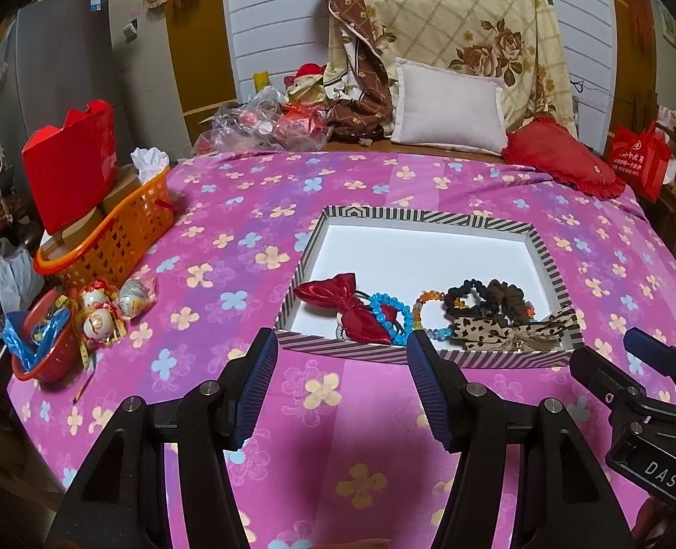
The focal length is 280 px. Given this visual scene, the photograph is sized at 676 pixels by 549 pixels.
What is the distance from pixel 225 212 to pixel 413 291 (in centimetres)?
38.7

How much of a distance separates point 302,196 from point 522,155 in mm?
672

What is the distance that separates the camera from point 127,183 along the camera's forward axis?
1.212 feet

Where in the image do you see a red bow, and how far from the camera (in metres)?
(348, 305), 0.276 metres

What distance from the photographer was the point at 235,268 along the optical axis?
37.3 cm

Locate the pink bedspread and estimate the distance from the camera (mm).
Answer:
(344,424), 222 mm

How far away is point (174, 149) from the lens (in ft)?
4.061

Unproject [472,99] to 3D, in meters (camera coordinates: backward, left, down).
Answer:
(-0.749, -0.471, -0.613)

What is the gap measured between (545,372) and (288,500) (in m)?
0.281

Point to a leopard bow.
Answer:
(503,332)

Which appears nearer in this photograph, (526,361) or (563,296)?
(526,361)

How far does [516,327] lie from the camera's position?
245mm

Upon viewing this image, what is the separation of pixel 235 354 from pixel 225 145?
0.709 metres

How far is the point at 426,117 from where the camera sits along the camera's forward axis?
0.778m

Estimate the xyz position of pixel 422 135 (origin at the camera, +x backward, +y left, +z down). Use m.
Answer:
(-0.791, -0.274, -0.450)

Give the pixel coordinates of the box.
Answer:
(428, 217)

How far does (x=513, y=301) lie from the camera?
26.2cm

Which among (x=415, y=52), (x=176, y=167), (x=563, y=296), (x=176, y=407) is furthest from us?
(x=415, y=52)

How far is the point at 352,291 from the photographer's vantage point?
0.968 feet

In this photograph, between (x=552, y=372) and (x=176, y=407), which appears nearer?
(x=176, y=407)

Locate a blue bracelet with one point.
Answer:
(391, 313)

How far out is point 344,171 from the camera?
1.939ft
